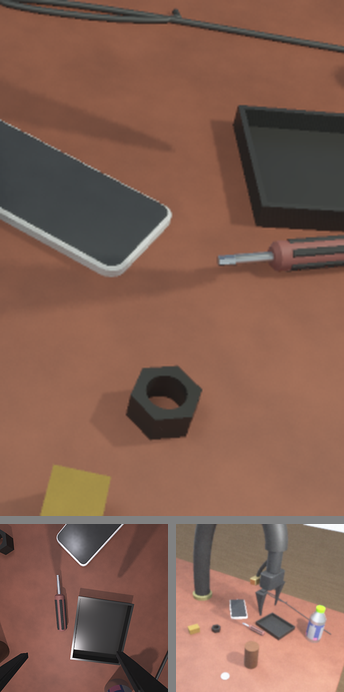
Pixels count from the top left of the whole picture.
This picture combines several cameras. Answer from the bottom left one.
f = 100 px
For a straight-on approach to the screwdriver at x=60, y=608, shift the end effector 29 millimeters left and 33 millimeters up.
For a straight-on approach to the nut at x=6, y=543, shift the end effector 113 millimeters left and 140 millimeters up.
Measured along the approach axis, the fingertips are short of the nut at x=6, y=543 by 85 millimeters.
